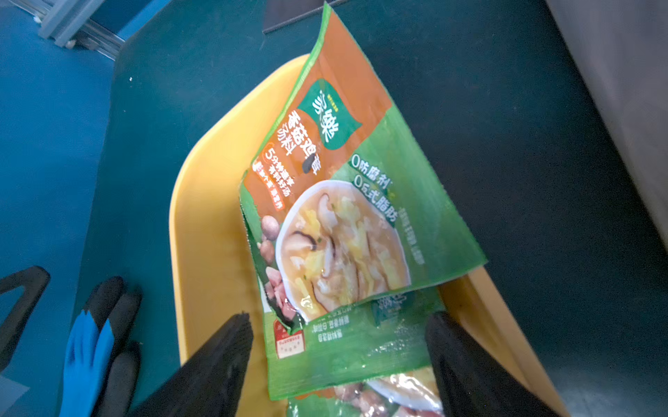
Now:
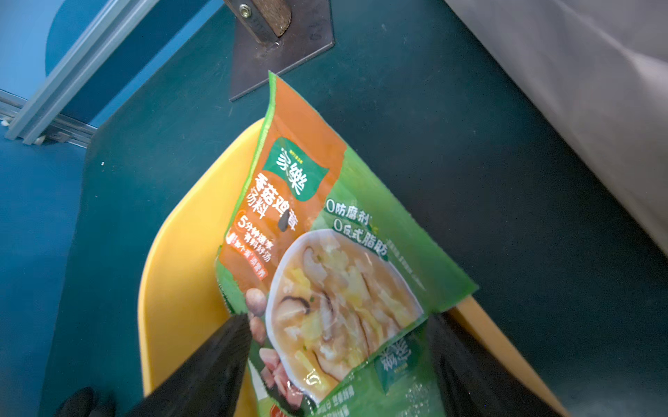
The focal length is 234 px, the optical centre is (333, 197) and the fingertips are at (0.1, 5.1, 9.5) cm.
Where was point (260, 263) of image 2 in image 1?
[279, 196]
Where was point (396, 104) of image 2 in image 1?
[438, 65]
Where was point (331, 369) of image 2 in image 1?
[323, 301]
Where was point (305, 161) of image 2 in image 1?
[341, 110]
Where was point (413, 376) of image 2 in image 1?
[403, 318]
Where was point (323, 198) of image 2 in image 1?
[350, 152]
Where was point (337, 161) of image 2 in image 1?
[373, 118]
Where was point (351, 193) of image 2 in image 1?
[377, 153]
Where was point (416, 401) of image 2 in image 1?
[402, 336]
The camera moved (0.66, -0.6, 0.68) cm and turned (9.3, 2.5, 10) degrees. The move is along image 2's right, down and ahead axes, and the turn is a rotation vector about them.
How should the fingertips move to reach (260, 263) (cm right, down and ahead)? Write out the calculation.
Same point in image 1: (279, 196)
Lens distortion: small, but non-square pixels can throw off triangulation
Depth by eye: about 12.8 cm
Right of the camera: about -4.0 cm
Down from the camera: about 3.4 cm
From the fingertips = (right, down, depth) - fingertips = (-4.0, 3.4, 12.8) - (0.1, 5.1, 9.5) = (-4.1, -1.7, 3.3) cm
If I closed now, would that point be between the fingertips? no
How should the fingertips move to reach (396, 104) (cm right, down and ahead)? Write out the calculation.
Same point in image 1: (438, 65)
Lens distortion: small
Corrected for the turn = (438, 65) rotated by (-9.3, -2.5, -10) degrees = (400, 99)
Parallax in y = 99 - 104 = -5 px, too small to triangulate
Depth by eye: about 18.8 cm
Right of the camera: about 5.1 cm
Down from the camera: about -7.0 cm
From the fingertips = (right, down, depth) - fingertips = (5.1, -7.0, 18.8) - (0.1, 5.1, 9.5) = (5.0, -12.1, 9.3) cm
If I closed now, would that point be between the fingertips? no
